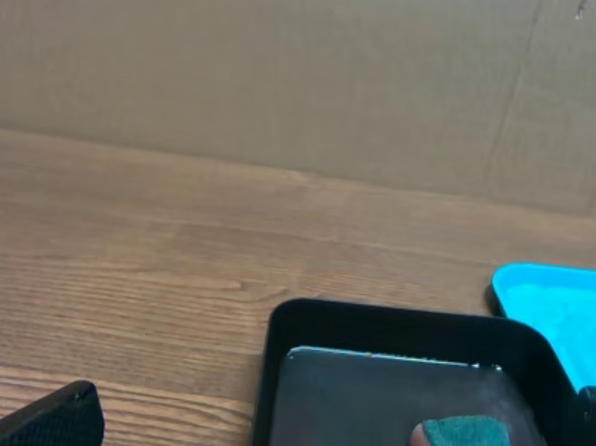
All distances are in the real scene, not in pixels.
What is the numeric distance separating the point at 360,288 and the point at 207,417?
177 mm

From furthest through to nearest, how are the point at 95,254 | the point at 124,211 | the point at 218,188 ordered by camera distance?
the point at 218,188, the point at 124,211, the point at 95,254

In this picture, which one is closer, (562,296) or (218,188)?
(562,296)

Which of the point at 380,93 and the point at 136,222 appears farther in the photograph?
the point at 380,93

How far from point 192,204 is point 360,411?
0.996 feet

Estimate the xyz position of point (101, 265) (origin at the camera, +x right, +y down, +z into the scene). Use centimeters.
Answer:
(-16.2, 3.5, 40.9)

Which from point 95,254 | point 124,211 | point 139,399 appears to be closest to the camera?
point 139,399

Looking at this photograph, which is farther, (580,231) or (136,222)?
(580,231)

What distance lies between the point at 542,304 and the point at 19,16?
63.8 cm

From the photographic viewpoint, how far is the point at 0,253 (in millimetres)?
412

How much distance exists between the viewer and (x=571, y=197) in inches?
23.21

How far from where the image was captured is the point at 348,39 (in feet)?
1.777

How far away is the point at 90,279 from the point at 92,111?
1.011 ft

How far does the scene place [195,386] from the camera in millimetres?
305

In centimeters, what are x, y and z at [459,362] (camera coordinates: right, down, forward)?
(11.6, 10.0, 33.4)

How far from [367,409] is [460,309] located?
14.7 cm

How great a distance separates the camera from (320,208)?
0.538 m

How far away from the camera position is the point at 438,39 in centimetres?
52.8

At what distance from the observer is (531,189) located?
0.592 meters

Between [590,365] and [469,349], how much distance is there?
10.5 cm

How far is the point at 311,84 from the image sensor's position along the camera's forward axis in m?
0.570

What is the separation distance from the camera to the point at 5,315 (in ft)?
1.138

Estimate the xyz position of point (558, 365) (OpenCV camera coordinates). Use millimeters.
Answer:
(164, 90, 287)
